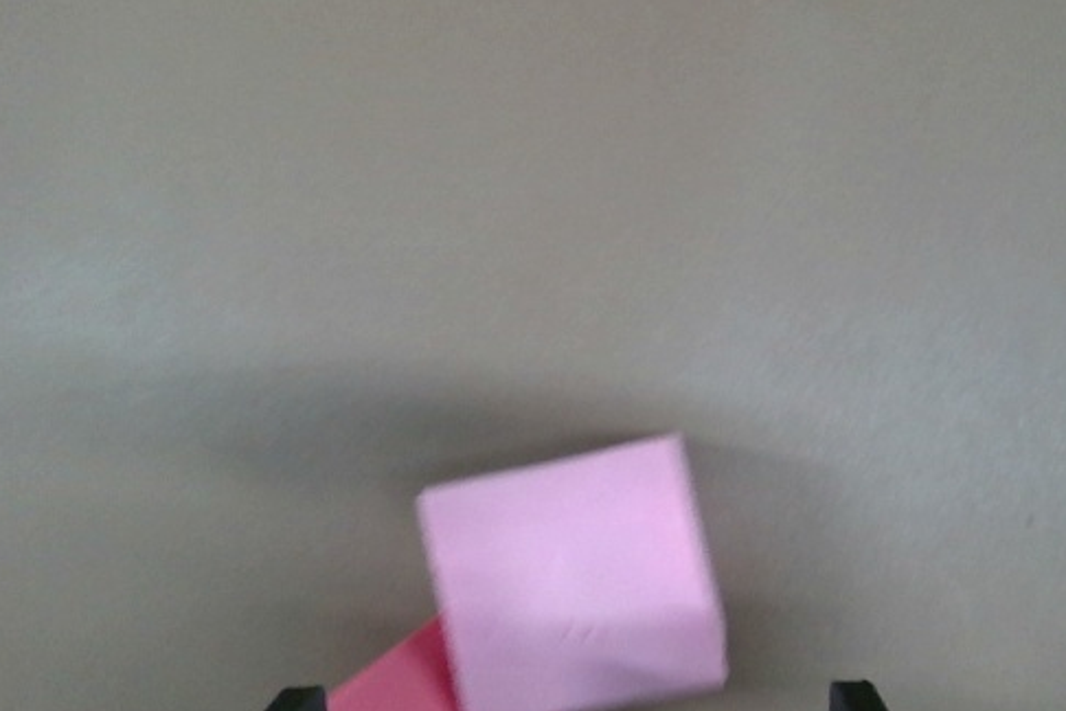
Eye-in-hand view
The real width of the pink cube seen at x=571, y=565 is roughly 6.6 centimeters.
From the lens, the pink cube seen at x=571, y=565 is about 20.7 centimeters away.
